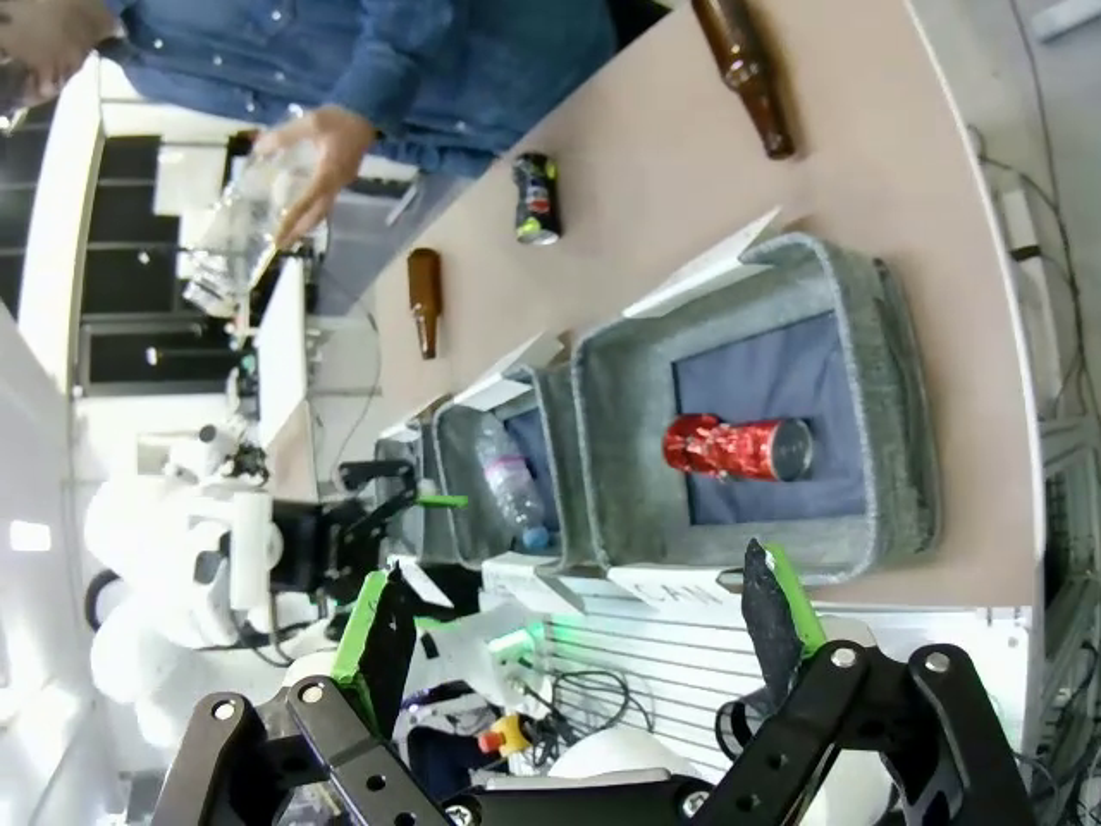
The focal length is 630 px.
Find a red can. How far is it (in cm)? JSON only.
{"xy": [738, 444], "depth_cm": 48.4}
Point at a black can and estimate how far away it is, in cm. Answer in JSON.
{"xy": [537, 193], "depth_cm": 73.5}
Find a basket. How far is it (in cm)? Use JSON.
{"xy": [904, 415], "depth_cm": 36.4}
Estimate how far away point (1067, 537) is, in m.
0.773
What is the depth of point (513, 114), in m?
0.780
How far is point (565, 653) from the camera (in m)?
0.988
